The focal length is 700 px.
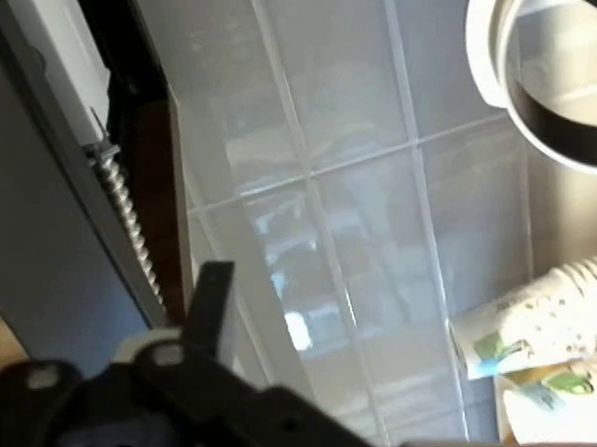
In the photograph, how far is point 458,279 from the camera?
76.7 cm

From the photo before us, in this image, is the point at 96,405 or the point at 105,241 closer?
the point at 96,405

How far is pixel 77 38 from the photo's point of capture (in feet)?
0.96

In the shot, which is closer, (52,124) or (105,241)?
(52,124)

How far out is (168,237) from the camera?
1.262ft

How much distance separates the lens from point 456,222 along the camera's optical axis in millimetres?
719

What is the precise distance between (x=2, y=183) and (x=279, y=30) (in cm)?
37.7

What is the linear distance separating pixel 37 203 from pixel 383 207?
1.606ft

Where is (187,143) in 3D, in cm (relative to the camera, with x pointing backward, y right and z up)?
(-60.4, -9.7, 7.0)

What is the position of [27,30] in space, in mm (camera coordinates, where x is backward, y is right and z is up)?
(-243, -95, 68)

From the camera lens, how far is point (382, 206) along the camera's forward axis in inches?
27.10

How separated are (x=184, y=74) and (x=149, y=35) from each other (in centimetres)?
4.7

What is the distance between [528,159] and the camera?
69.1 cm

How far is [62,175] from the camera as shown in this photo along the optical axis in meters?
0.23

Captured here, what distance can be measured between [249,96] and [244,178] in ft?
0.27

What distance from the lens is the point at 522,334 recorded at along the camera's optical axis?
2.081 feet

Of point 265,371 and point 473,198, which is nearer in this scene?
point 473,198

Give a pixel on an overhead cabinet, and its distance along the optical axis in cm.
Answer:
[36, 154], 22.1 cm
